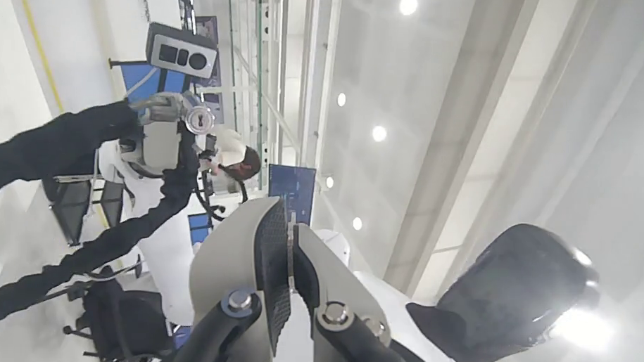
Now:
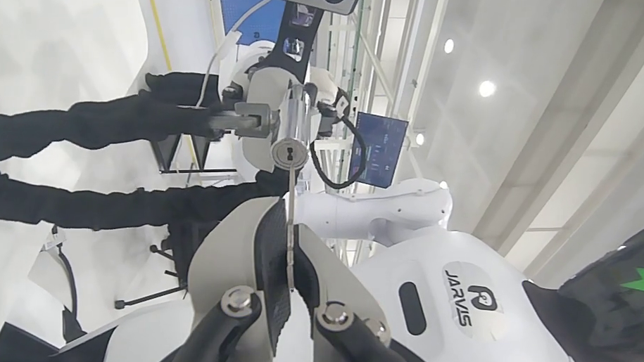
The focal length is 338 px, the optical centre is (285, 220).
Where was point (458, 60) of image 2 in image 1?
[351, 111]
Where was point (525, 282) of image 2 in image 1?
[409, 304]
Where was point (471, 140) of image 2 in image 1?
[373, 178]
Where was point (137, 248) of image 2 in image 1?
[48, 333]
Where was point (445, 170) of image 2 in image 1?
[356, 207]
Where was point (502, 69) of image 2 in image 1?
[388, 115]
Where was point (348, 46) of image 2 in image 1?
[252, 104]
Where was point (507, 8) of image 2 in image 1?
[383, 65]
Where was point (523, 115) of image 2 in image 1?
[411, 152]
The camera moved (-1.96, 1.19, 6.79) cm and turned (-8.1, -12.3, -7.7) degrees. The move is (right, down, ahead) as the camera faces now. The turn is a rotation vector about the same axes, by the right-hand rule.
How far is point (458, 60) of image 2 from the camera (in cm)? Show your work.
In image 1: (351, 111)
Lens distortion: small
Without the rotation = (351, 111) rotated by (8.1, 12.3, 7.7) degrees = (457, 61)
Parallax in x = 457 − 458 = -1 px, too small to triangulate
Depth ≈ 425.2 cm
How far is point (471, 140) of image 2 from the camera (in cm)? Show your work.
In image 1: (373, 178)
Lens distortion: small
Without the rotation = (373, 178) rotated by (8.1, 12.3, 7.7) degrees = (469, 141)
Parallax in x = 469 − 471 = -2 px, too small to triangulate
Depth ≈ 433.3 cm
